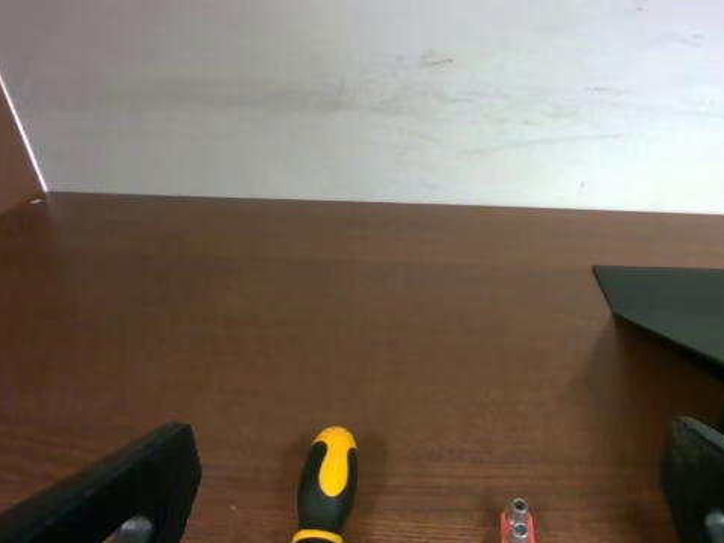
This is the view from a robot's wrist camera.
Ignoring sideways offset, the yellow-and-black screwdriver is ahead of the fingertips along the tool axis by 107 mm.
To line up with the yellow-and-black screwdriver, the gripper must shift left.
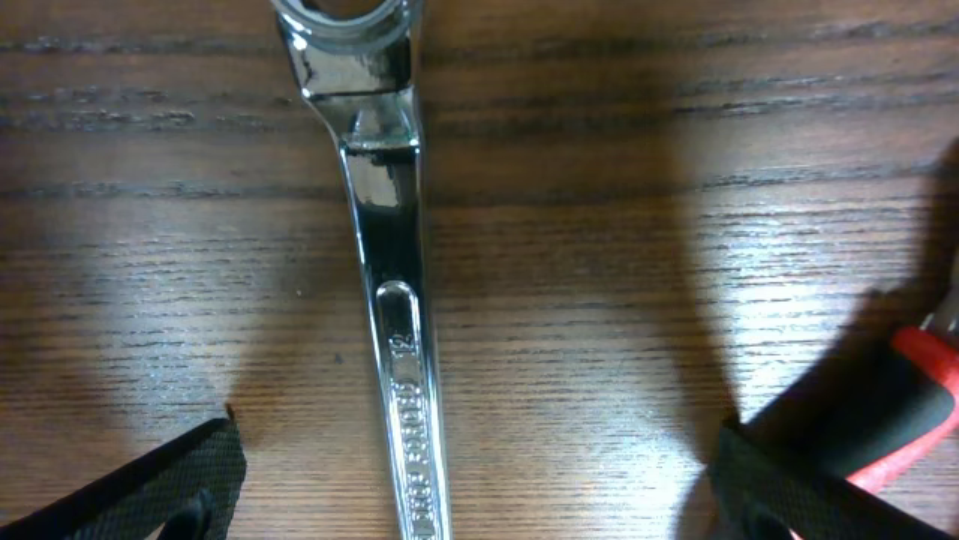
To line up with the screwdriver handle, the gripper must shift right.
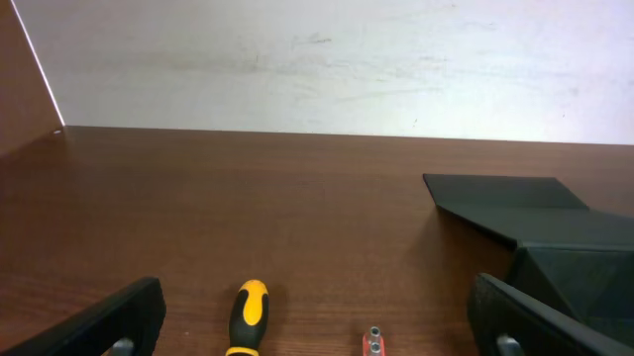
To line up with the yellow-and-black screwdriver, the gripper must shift left.
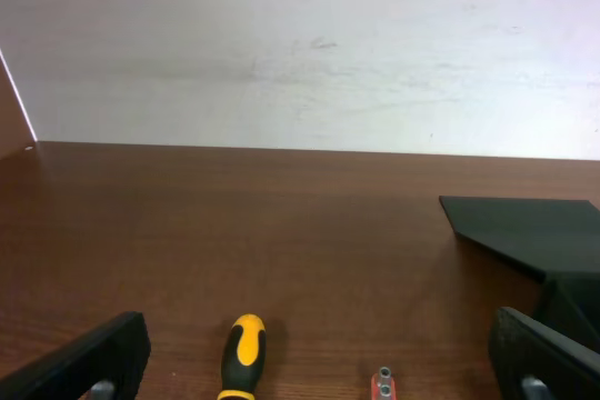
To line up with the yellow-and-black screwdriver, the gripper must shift left.
